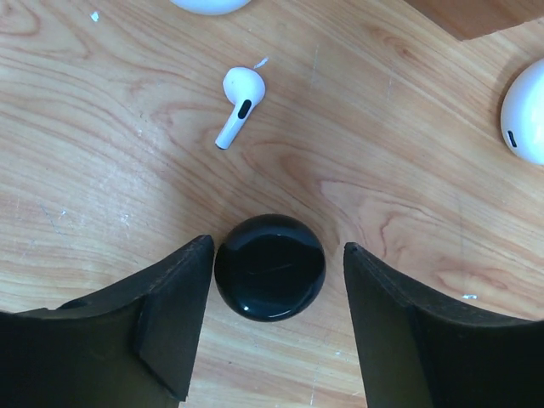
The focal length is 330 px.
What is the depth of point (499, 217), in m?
0.174
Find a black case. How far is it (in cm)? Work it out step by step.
Location: (269, 266)
Endpoints: (214, 268), (325, 268)
Size in pixels = 325 - 214 = 111 px
Physical size ~ 4.8 cm
Distance = focal length * physical size / size in pixels = 330 * 4.8 / 111 = 14.3 cm
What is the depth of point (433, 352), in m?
0.063
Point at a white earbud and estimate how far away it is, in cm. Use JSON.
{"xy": [239, 103], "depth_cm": 12.9}
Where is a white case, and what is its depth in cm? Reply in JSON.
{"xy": [528, 110], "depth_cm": 14.4}
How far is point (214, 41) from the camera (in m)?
0.132
